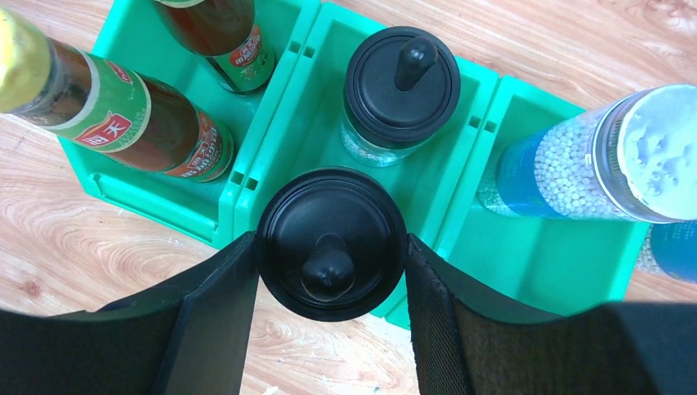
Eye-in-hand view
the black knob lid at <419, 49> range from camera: 144 mm.
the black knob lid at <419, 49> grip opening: 14 mm.
